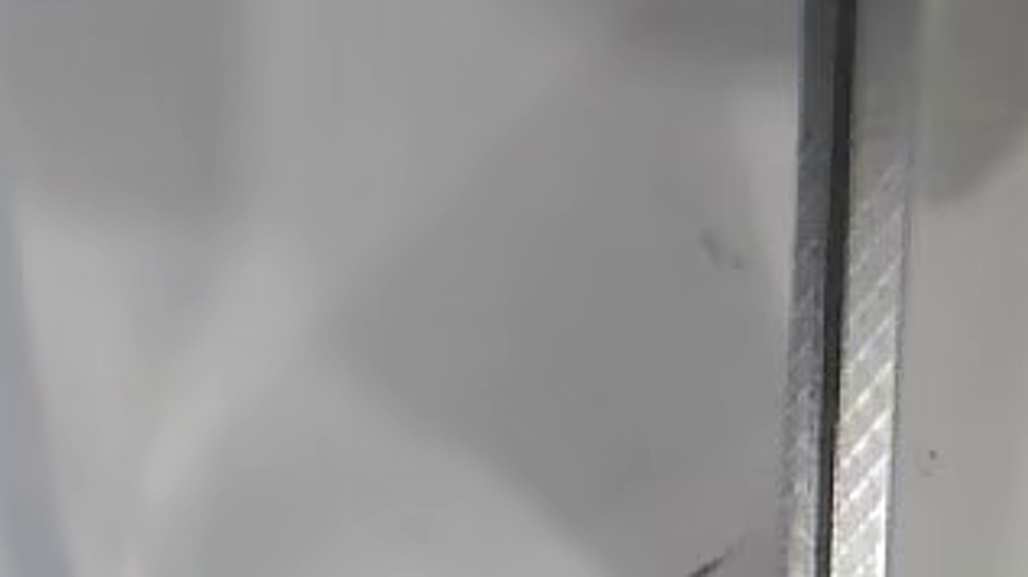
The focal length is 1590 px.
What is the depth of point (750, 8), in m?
0.117
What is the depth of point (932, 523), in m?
0.172
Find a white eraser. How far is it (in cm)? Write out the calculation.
Position in the image: (419, 465)
Edges: (55, 448), (781, 468)
Apparent size = √((781 − 55)² + (468 − 448)²) = 726 px
True size ≈ 5.9 cm
Distance from the camera = focal length × true size / apparent size = 1590 × 5.9 / 726 = 12.9 cm
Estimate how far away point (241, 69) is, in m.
0.120
